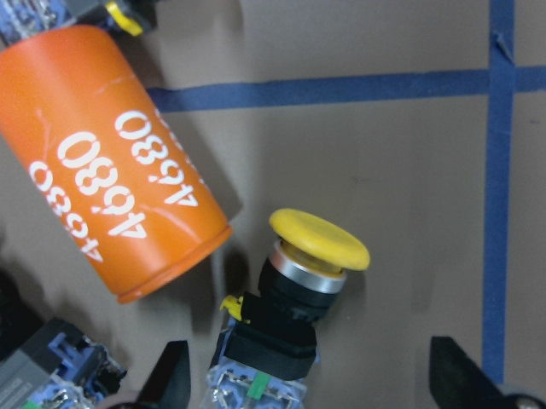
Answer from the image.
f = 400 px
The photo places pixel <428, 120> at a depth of 6 inches.
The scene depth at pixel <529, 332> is 7 inches.
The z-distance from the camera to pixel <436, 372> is 6 inches.
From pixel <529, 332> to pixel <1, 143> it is 9 inches.
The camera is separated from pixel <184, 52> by 6 inches.
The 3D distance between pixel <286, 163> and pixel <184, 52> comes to 2 inches.
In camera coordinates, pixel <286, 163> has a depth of 6 inches.
